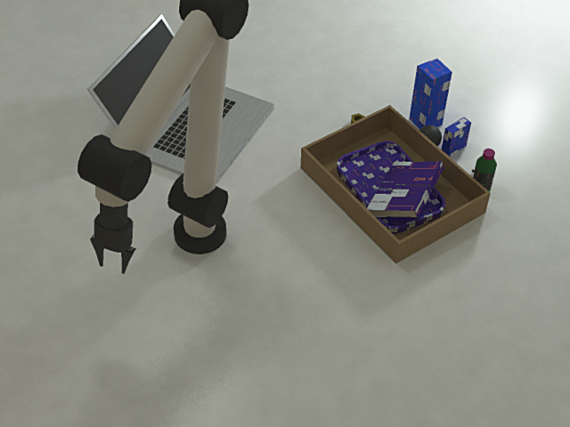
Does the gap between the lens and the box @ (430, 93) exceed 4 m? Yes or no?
no
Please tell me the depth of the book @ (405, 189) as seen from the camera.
2.56 m
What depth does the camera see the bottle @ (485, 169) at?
2.58 m
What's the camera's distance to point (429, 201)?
2.62 m
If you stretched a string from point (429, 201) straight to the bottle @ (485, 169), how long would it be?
0.16 m
